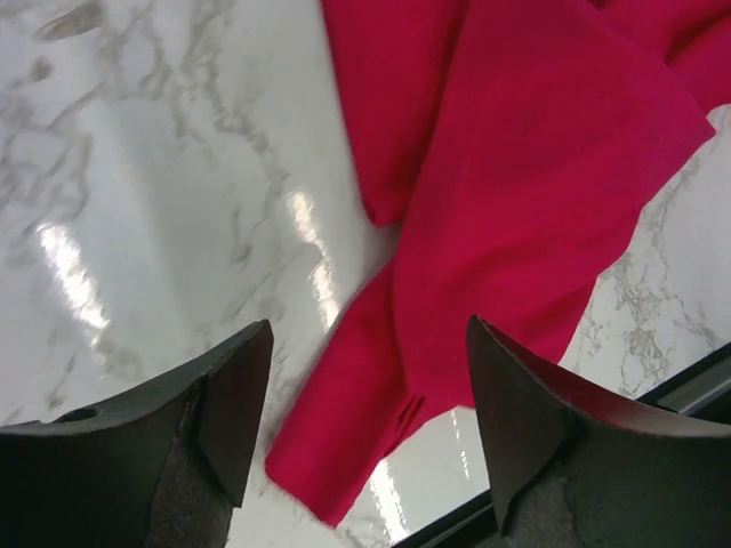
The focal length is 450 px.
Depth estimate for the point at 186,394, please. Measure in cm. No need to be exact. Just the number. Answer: 9
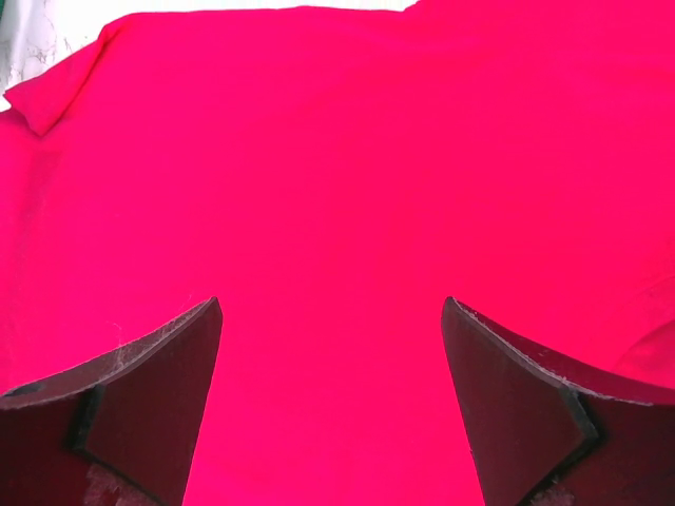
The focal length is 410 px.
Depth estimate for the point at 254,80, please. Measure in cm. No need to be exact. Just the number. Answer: 32
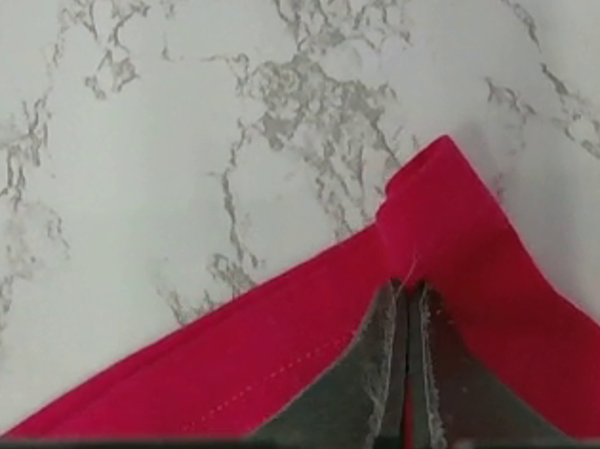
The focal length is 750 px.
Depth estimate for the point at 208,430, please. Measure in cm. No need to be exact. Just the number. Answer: 16
